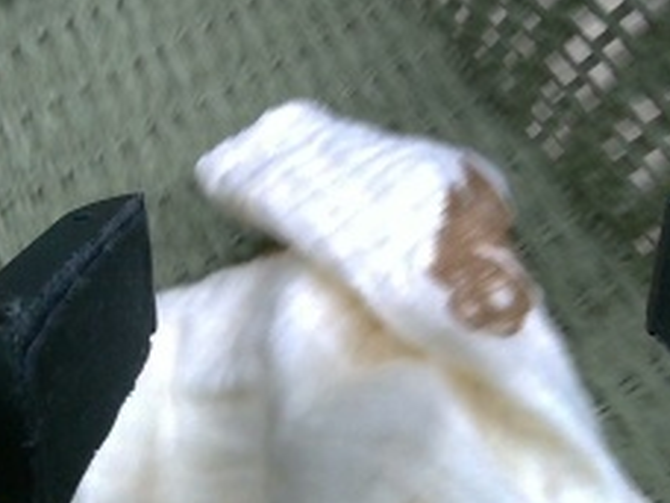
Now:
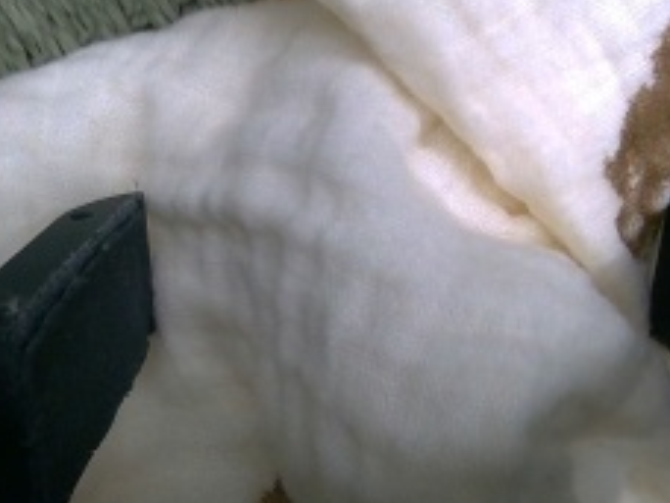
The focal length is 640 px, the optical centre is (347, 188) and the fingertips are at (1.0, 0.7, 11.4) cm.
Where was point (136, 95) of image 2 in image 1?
[180, 322]
